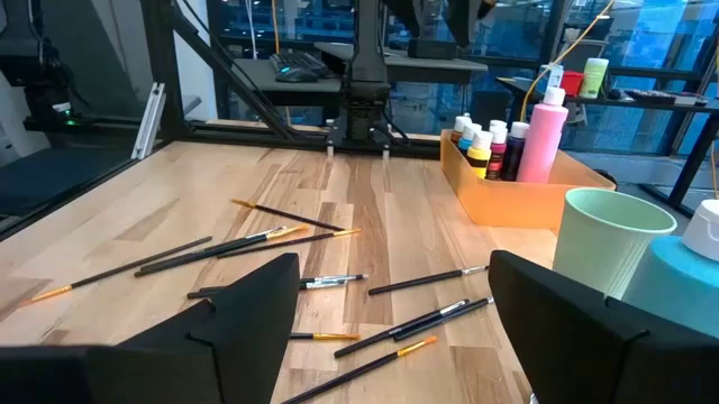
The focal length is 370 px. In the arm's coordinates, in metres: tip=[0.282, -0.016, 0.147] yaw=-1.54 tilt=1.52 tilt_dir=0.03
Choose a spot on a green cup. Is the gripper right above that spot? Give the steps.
Green cup: pixel (602, 242)
Going straight down, the gripper lands: below the picture
Gap right in the picture ≈ 0.183 m
Gap up in the picture ≈ 0.158 m
Picture right, in the arm's axes = (cos(yaw), sin(yaw)) = (cos(-1.54), sin(-1.54)) = (0.031, -1.000)
Picture up, in the arm's axes = (-sin(yaw), cos(yaw)) = (1.000, 0.031)
Move = gap right × picture right + gap up × picture up = 0.183 × (0.031, -1.000) + 0.158 × (1.000, 0.031) = (0.164, -0.178) m
New position = tip + move = (0.282, -0.016) + (0.164, -0.178) = (0.446, -0.194) m
Distance to move = √(0.164² + (-0.178)²) = 0.242 m
Lined up (within 0.02 m)? 0.242 ≥ 0.02, so no
